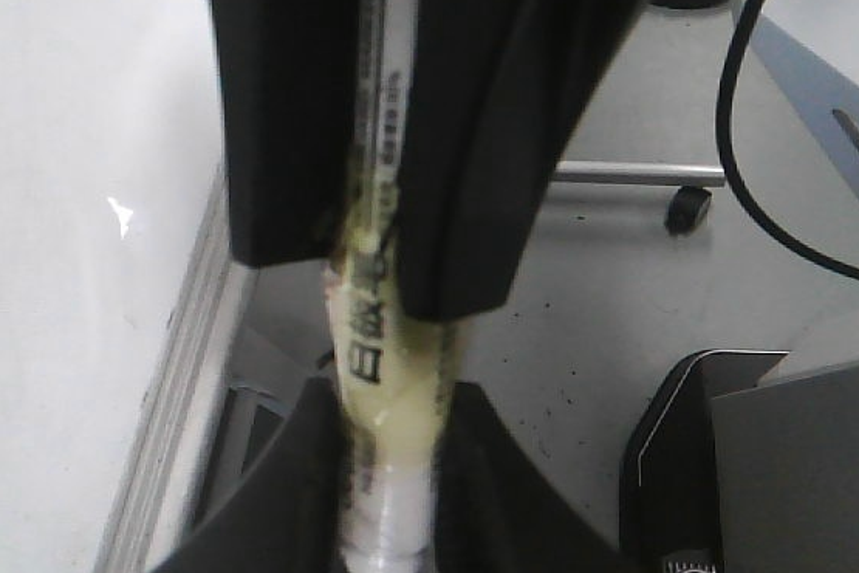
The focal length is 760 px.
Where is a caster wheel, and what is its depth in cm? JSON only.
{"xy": [687, 208], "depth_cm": 97.1}
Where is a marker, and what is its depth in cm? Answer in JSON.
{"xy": [375, 346], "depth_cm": 9.0}
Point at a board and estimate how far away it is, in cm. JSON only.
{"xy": [23, 189], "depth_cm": 19.6}
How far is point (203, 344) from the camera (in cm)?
20.8
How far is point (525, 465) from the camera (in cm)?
8.8
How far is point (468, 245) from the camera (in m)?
0.086
